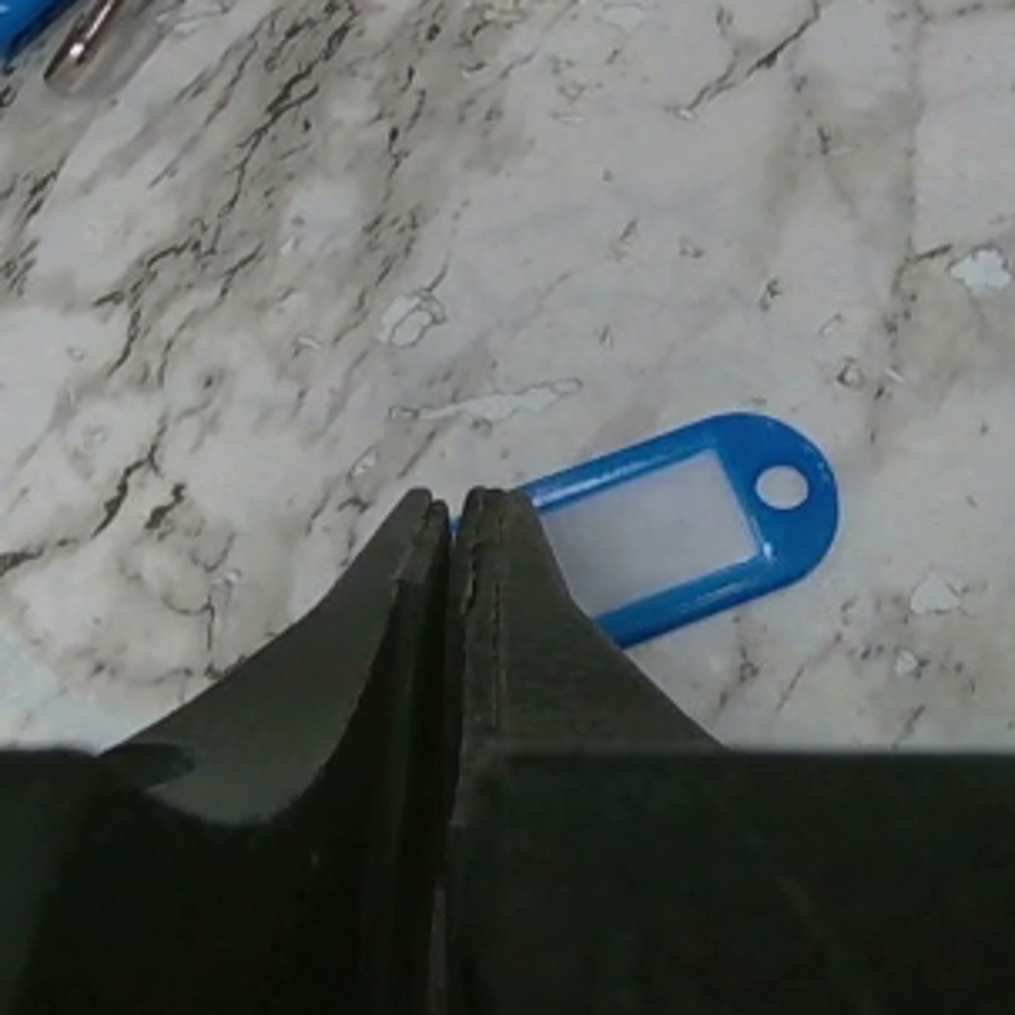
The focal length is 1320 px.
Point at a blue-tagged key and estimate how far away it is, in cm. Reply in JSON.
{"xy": [695, 524], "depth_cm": 15.2}
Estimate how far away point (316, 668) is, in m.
0.09
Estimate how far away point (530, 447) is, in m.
0.16
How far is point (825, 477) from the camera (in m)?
0.15
